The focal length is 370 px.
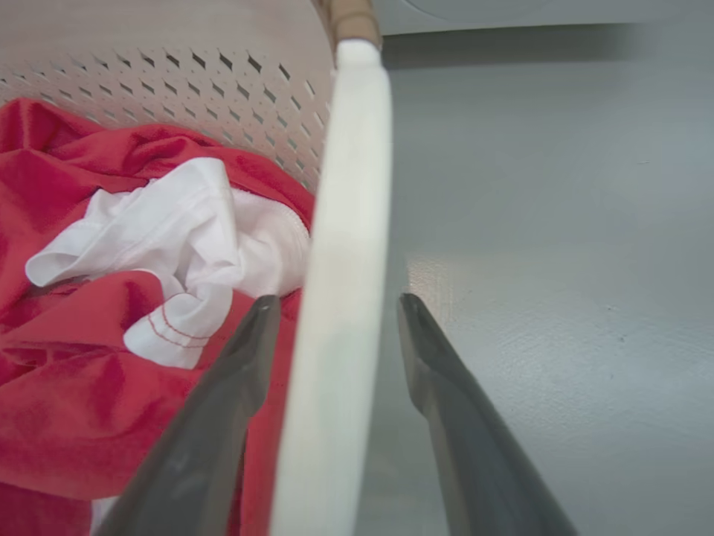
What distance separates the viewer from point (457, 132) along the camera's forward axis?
0.770 feet

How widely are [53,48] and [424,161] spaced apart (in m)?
0.193

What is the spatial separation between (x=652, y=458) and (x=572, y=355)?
5.8 centimetres

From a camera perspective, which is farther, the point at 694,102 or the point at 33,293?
the point at 694,102

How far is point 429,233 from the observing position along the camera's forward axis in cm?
22.1

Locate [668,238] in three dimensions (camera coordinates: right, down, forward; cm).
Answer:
(16.3, -1.5, 19.1)

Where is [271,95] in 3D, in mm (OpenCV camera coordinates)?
(-38, -76, 167)

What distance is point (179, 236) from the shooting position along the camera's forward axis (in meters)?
0.141

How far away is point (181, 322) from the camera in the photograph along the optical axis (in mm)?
129

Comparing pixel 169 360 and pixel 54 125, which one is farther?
pixel 54 125

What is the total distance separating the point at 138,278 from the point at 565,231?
0.690 feet

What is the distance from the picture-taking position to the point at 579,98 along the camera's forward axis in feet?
0.733

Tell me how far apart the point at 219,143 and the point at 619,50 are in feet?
0.792

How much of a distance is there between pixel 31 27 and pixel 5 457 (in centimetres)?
17.0

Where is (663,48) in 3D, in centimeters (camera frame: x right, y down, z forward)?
(18.0, -12.9, 21.9)

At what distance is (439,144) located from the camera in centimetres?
23.5

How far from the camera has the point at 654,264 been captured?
0.189 m

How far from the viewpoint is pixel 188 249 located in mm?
146

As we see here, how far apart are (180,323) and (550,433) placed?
0.179 m

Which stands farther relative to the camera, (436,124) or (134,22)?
(436,124)

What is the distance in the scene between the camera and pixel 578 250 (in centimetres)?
20.0
